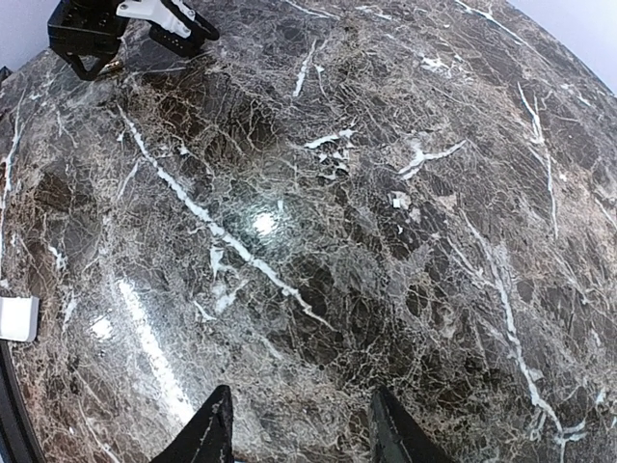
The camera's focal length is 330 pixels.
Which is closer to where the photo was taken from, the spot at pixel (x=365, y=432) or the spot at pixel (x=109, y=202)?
the spot at pixel (x=365, y=432)

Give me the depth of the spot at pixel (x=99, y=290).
205 mm

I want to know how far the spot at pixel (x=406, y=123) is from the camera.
244 mm

